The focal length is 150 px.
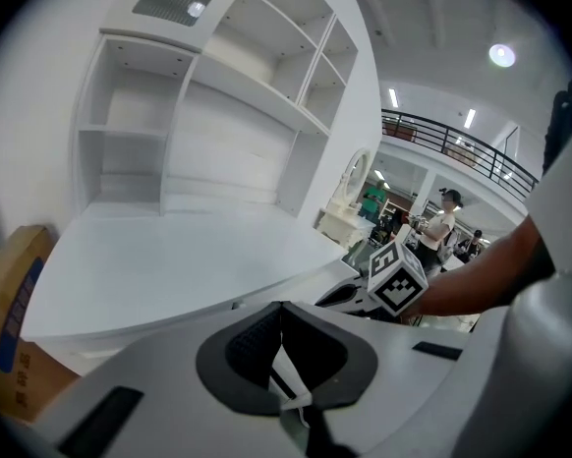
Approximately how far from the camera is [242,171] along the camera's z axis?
2.499ft

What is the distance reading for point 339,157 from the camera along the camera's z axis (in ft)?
4.427

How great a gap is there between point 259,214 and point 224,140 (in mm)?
405

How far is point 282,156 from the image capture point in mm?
889

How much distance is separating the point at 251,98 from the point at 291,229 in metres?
0.629

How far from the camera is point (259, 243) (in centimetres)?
47.8

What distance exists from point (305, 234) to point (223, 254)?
42.6 cm

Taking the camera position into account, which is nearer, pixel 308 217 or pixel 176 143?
pixel 176 143

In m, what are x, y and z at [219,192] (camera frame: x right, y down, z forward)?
(-0.343, -0.193, 0.718)

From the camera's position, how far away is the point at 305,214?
142.8 cm

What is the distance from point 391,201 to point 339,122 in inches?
187.86

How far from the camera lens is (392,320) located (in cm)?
18.2

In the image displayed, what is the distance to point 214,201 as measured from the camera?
2.147 ft

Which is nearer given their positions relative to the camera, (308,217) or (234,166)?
(234,166)

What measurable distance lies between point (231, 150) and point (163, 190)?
0.416 metres

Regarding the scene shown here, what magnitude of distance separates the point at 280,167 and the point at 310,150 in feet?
0.711

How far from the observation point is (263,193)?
0.920 meters

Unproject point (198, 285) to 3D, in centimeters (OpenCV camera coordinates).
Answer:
(-16.8, 10.9, 24.8)

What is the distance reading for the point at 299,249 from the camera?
53.8 centimetres

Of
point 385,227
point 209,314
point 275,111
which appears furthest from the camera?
point 385,227

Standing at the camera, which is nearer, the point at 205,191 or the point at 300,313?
the point at 300,313

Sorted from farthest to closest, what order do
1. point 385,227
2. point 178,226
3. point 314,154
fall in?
point 385,227, point 314,154, point 178,226

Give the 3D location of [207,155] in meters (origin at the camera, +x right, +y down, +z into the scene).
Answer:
(-0.361, -0.344, 0.601)
